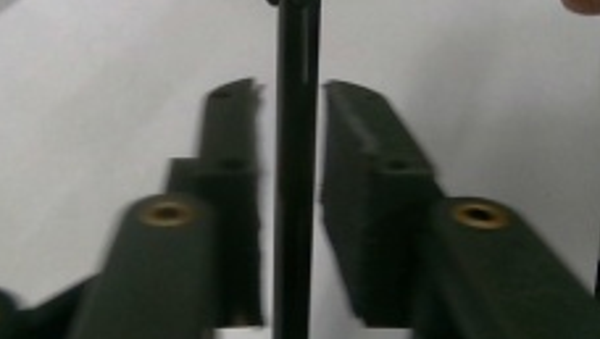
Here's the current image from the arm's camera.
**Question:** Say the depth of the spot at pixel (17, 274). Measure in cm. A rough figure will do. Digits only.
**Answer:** 18

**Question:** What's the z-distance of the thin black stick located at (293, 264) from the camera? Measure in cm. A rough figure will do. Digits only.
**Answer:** 10

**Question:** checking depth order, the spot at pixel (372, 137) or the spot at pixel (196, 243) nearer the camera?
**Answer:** spot at pixel (196, 243)

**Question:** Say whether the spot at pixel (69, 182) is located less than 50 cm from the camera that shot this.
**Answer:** yes

